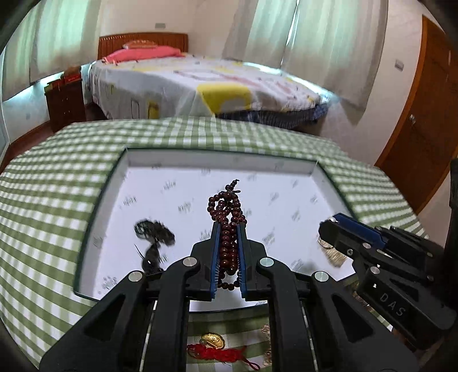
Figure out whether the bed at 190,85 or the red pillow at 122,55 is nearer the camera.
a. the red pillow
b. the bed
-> b
